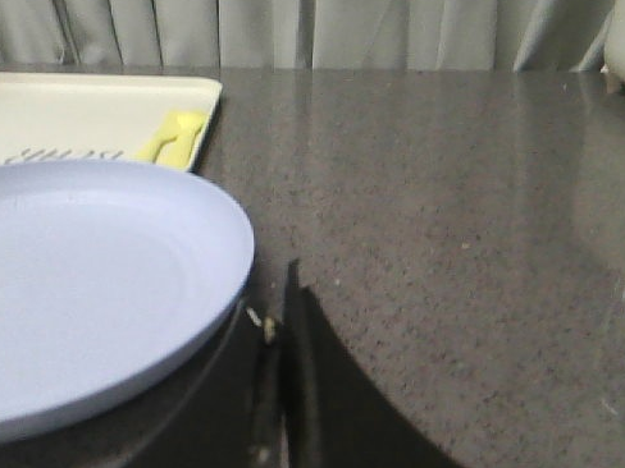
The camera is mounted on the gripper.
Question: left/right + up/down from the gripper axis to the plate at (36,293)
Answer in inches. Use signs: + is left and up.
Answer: 4.8, -4.0

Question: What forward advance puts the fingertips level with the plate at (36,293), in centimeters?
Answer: 18.4

